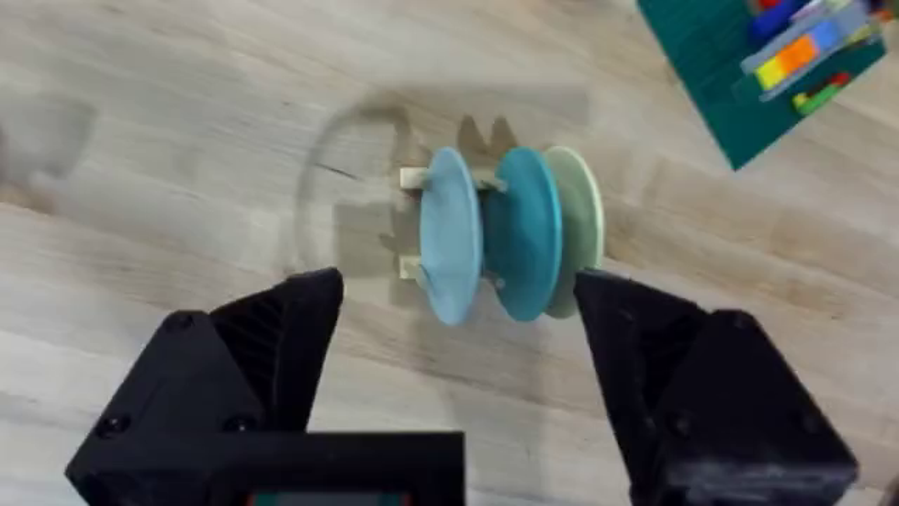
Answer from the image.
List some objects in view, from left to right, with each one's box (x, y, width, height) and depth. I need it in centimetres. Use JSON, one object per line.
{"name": "light blue plate", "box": [420, 148, 63, 177], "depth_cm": 32.1}
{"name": "light blue plate", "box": [485, 148, 78, 174], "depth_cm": 31.9}
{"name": "light green plate", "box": [545, 146, 59, 173], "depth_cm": 30.3}
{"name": "green building block baseplate", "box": [639, 0, 247, 170], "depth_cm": 40.1}
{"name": "colorful toy building block", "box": [742, 0, 135, 101], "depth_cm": 33.8}
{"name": "colorful toy building block", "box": [794, 72, 57, 45], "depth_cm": 41.3}

